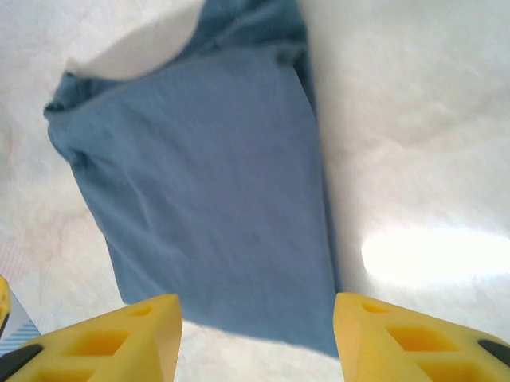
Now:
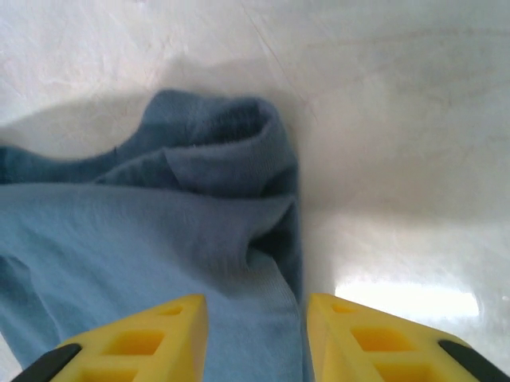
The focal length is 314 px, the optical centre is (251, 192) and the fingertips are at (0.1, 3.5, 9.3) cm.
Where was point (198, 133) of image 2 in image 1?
[239, 11]
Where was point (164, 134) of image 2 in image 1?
[214, 24]
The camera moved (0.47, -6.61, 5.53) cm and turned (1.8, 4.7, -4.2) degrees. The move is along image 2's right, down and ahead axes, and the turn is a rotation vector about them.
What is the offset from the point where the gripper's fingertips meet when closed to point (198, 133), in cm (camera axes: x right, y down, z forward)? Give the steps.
In image 1: (239, 11)
Lens distortion: small
Without the rotation = (239, 11) rotated by (-1.8, -4.7, 4.2) degrees = (226, 22)
Parallax in y = 22 - 133 = -111 px
Pixels from centre = 22 - 192 = -170 px
Depth = (focal length * move down - pixels from centre * move ahead) / parallax = (314 * (-6.61) - (-170) * 5.53) / (-111) = (-2075.54 - (-940.1)) / (-111) = -1135.44 / (-111) = 10.2 cm
Right of the camera = (x - centre x) * depth / focal length = (198 - 251) * 10.2 / 314 = -1.7 cm
Down from the camera = (y - centre y) * depth / focal length = (133 - 192) * 10.2 / 314 = -1.9 cm
Offset = (right, down, depth) - fingertips = (-1.7, -1.9, 10.2) - (0.1, 3.5, 9.3) = (-1.8, -5.4, 0.9) cm
Between the fingers? no
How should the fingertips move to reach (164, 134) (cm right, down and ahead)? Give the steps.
In image 1: (214, 24)
Lens distortion: small
Without the rotation = (214, 24) rotated by (-1.8, -4.7, 4.2) degrees = (200, 31)
Parallax in y = 31 - 134 = -103 px
Pixels from centre = 31 - 192 = -161 px
Depth = (focal length * move down - pixels from centre * move ahead) / parallax = (314 * (-6.61) - (-161) * 5.53) / (-103) = (-2075.54 - (-890.33)) / (-103) = -1185.21 / (-103) = 11.5 cm
Right of the camera = (x - centre x) * depth / focal length = (164 - 251) * 11.5 / 314 = -3.2 cm
Down from the camera = (y - centre y) * depth / focal length = (134 - 192) * 11.5 / 314 = -2.1 cm
Offset = (right, down, depth) - fingertips = (-3.2, -2.1, 11.5) - (0.1, 3.5, 9.3) = (-3.3, -5.6, 2.2) cm
Between the fingers? no
